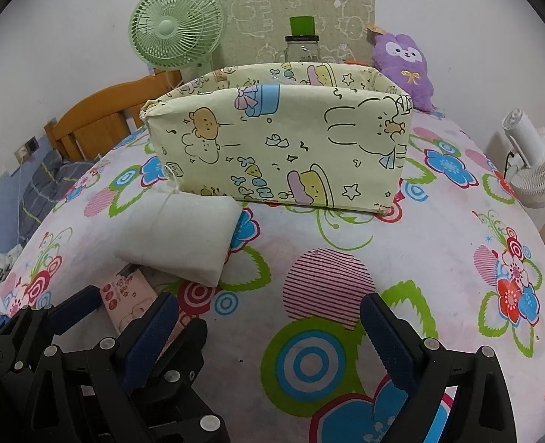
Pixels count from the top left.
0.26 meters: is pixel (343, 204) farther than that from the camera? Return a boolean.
False
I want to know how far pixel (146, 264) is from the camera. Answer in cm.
13.7 centimeters.
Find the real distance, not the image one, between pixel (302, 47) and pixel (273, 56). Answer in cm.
16.8 centimeters.
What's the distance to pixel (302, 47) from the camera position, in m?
0.371 meters.
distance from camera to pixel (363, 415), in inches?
3.1 inches.
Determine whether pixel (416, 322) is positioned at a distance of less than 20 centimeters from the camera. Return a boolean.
True
